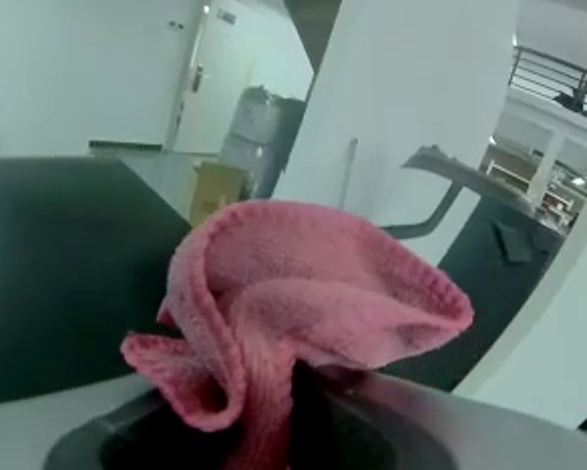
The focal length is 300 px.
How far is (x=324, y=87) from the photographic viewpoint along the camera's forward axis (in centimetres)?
100.8

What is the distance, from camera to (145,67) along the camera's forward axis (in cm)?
282.6

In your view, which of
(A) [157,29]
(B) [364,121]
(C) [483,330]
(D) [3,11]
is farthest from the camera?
(A) [157,29]

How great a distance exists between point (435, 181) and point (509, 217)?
29.0 cm

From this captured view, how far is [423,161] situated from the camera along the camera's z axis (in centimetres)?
112.6

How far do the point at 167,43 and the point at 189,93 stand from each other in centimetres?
67.7

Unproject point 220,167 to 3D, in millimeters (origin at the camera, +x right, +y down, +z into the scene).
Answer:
(-508, -471, 2035)

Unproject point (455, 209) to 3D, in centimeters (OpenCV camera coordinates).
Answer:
(56.9, -8.1, 101.8)

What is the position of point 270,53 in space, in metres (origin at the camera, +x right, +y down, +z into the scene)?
(-0.273, -2.558, 3.836)

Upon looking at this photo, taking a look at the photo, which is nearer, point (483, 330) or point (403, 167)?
point (483, 330)

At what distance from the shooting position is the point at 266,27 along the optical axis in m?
3.559

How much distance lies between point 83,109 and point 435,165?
130.18 inches

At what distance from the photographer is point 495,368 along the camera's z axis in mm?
583

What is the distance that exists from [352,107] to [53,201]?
1057mm

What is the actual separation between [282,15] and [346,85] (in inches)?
143.32

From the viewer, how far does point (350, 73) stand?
973 mm

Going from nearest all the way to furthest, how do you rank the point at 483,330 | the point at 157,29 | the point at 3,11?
the point at 483,330 → the point at 3,11 → the point at 157,29

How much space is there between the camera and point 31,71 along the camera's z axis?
6.531ft

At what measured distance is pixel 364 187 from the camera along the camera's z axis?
4.571 ft

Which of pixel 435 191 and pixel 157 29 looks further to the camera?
pixel 157 29

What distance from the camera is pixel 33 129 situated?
7.519 ft

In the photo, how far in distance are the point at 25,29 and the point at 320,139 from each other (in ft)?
9.833

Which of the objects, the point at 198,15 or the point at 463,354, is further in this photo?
the point at 198,15
